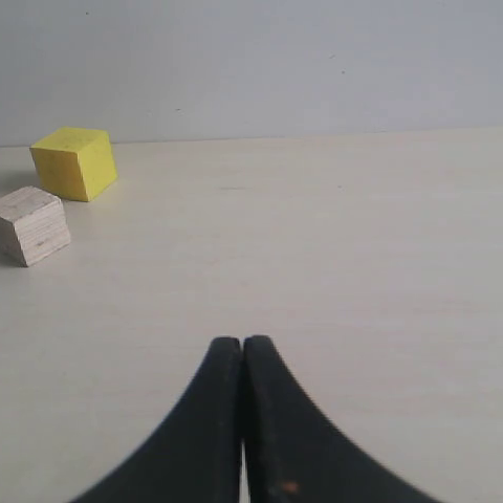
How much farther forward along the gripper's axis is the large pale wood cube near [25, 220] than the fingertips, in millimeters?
about 332 mm
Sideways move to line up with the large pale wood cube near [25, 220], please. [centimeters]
18.1 cm left
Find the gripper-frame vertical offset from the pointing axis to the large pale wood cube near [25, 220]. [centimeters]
7.7 cm down
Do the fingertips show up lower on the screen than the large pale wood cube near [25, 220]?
yes
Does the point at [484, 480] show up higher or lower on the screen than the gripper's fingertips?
lower
